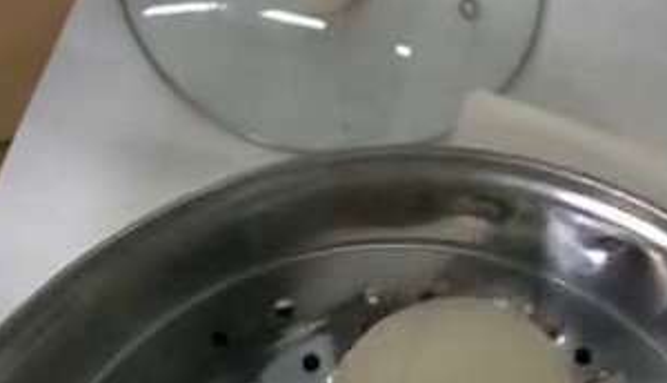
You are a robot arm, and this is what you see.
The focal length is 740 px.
- What's the camera's distance to the spot at pixel column 314, row 181?
(A) 12.8 cm (B) 21.9 cm (C) 64.5 cm (D) 37.6 cm
- (B)
- Now determine: the spot at pixel column 503, row 257 or the spot at pixel column 383, row 139, which is farther from the camera?
(A) the spot at pixel column 503, row 257 (B) the spot at pixel column 383, row 139
- (B)
- What's the depth of the spot at pixel column 170, row 246 in this frame?
(A) 21.1 cm (B) 5.1 cm (C) 43.2 cm (D) 10.4 cm
- (A)
- Is the spot at pixel column 267, row 375 farther from the camera than the spot at pixel column 183, row 217?
(A) Yes (B) No
- (A)
